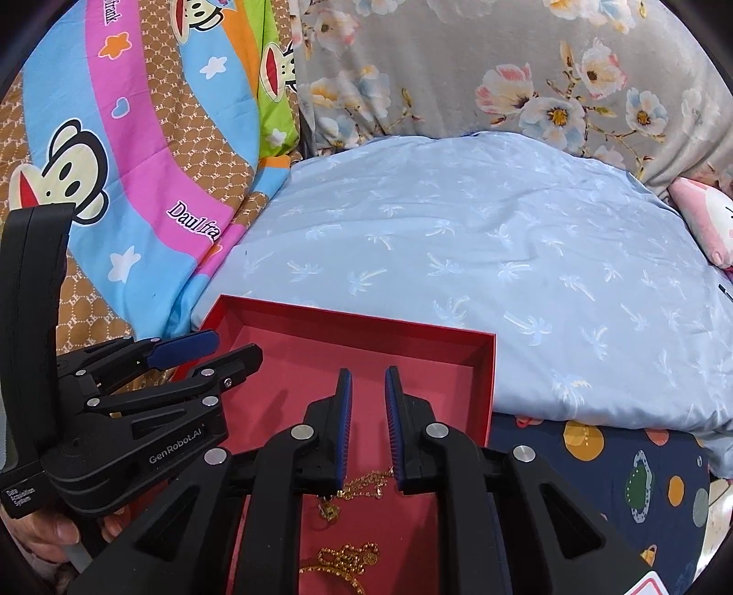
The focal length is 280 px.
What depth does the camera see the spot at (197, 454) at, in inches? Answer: Roughly 3.2 in
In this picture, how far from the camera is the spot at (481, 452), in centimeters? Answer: Roughly 6.6 cm
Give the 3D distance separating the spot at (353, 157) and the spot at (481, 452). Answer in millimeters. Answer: Roughly 783 mm
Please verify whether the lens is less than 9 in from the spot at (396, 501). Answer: Yes
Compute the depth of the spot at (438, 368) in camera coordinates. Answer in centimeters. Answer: Roughly 21.9 cm
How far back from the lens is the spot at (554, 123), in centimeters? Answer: Roughly 57.7 cm
